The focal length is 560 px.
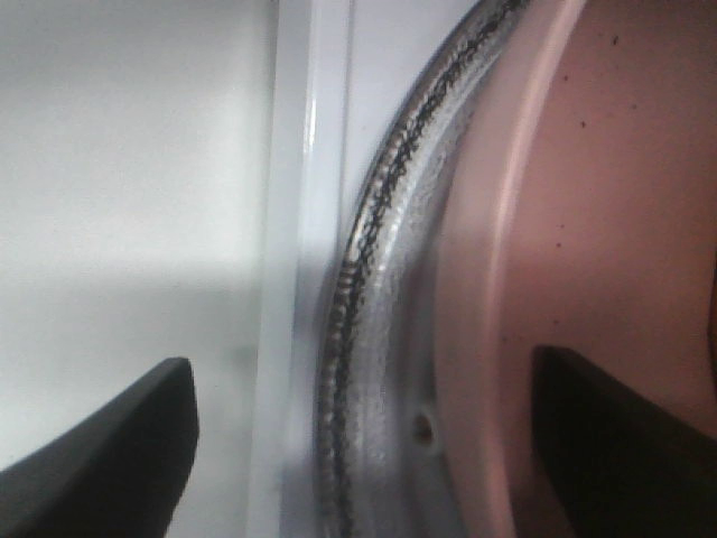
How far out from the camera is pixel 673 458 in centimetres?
7.9

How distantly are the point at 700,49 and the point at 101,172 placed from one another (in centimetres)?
15.0

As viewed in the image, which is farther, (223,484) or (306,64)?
(223,484)

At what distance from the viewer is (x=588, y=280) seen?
128 millimetres

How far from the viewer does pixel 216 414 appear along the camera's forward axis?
0.16 metres

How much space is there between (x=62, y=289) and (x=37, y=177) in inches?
1.11

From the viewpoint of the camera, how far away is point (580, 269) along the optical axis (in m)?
0.13

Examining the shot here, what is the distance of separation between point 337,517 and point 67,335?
0.271ft

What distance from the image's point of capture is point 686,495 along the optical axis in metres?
0.07

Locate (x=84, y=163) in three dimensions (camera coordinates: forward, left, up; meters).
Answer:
(0.142, 0.069, 0.021)

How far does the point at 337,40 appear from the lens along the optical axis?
0.12 metres

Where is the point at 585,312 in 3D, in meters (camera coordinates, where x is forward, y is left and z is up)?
(0.128, -0.051, -0.015)

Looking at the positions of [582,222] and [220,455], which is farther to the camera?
[220,455]

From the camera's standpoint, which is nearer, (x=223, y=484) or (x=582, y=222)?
(x=582, y=222)

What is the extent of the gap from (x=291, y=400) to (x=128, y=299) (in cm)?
6.0

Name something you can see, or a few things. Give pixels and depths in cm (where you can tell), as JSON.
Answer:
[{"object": "pink plate", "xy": [605, 224], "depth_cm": 12.9}, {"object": "glass turntable", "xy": [375, 248]}]

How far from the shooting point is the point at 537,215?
12.2 cm

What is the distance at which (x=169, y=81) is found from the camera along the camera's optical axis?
0.490ft
